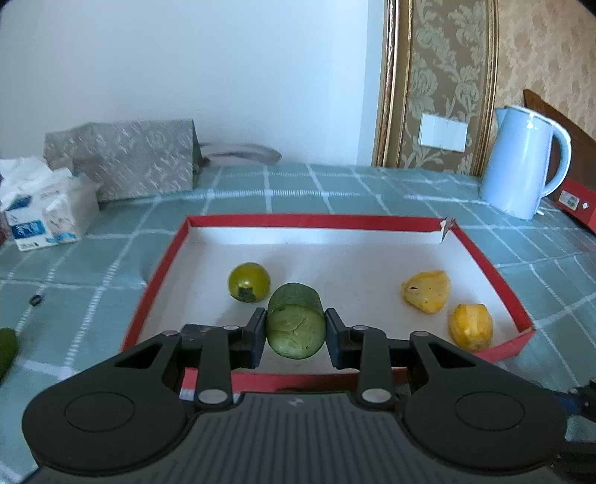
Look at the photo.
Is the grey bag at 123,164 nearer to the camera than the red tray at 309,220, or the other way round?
red tray
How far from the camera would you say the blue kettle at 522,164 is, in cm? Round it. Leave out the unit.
42
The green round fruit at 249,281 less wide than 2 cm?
no
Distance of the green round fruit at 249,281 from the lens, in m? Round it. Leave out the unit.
0.21
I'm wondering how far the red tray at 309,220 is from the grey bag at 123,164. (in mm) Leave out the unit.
323
